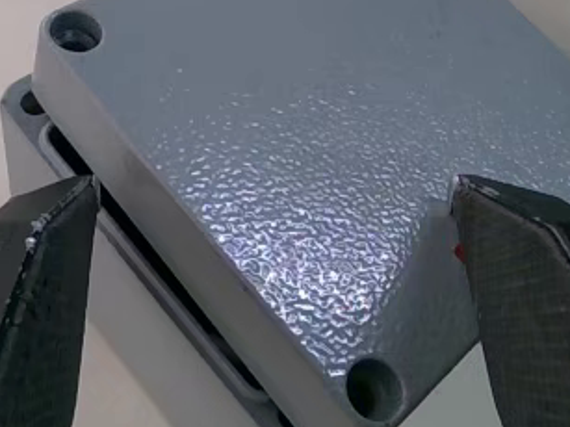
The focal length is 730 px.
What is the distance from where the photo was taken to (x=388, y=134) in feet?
0.347

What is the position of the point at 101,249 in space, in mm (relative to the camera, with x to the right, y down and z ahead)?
(-29, 6, 115)

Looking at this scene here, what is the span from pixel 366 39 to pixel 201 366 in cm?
5.5

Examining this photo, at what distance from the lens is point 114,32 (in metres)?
0.096

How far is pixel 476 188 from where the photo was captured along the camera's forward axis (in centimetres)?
9.5

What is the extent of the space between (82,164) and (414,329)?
2.08 inches

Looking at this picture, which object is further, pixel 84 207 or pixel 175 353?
pixel 175 353

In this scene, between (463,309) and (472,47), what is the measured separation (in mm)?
47

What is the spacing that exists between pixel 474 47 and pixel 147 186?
2.34 inches

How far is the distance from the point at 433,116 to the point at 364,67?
0.041ft

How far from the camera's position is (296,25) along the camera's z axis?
0.110 meters

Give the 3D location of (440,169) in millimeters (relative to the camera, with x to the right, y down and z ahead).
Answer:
(22, -6, 106)

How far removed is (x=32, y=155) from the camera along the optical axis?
4.12 inches

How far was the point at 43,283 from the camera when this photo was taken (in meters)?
0.071

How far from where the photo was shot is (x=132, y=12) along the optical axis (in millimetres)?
99

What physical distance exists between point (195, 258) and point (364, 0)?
0.167ft

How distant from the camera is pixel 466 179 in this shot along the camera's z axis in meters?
0.097

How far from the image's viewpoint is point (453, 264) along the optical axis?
3.88 inches

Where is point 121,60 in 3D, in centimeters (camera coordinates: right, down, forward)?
(-2.2, -2.1, 9.8)
